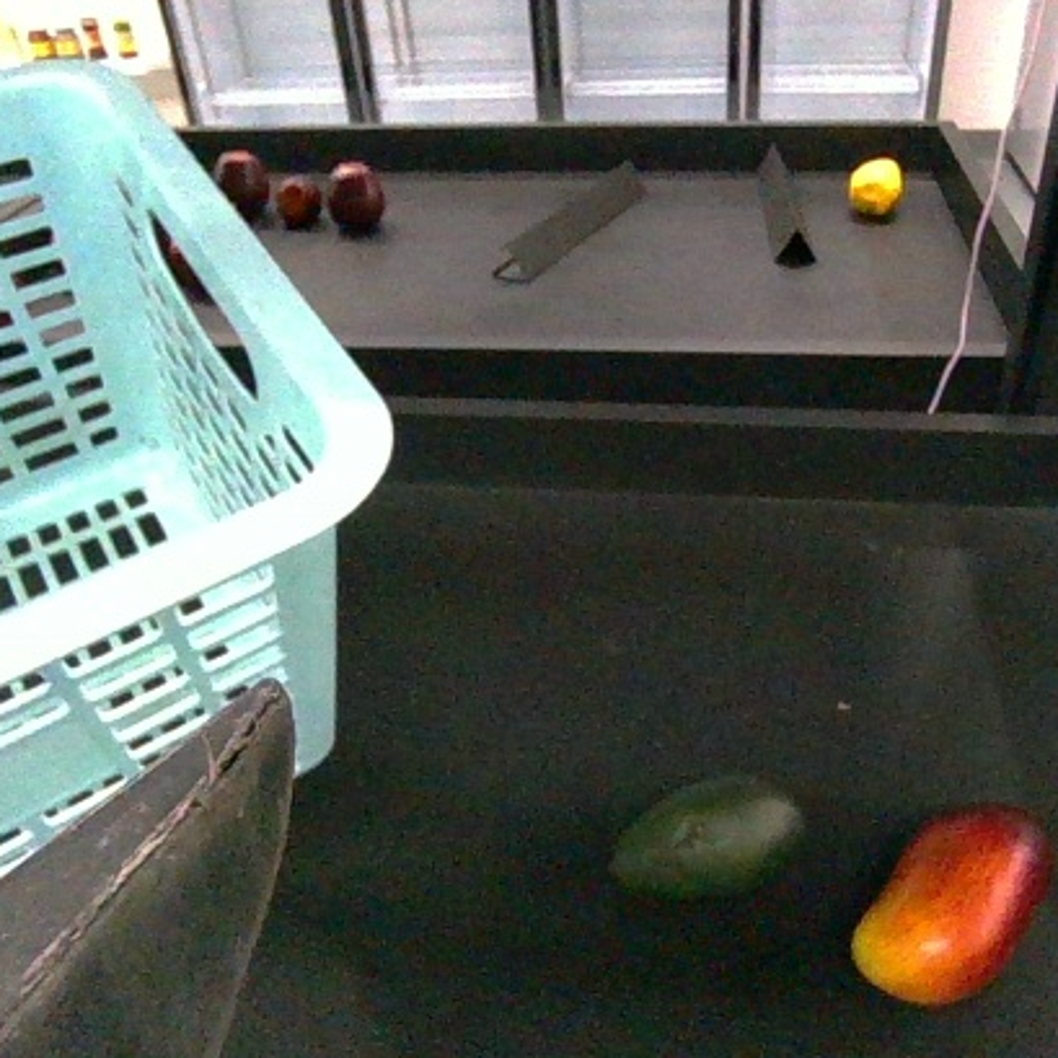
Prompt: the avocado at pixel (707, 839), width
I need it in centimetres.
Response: Maybe 5.3 centimetres.

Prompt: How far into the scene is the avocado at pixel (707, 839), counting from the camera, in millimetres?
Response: 503 millimetres.

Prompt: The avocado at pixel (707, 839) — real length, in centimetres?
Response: Around 9.3 centimetres long.

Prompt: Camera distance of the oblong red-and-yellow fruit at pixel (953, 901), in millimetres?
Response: About 466 millimetres from the camera.

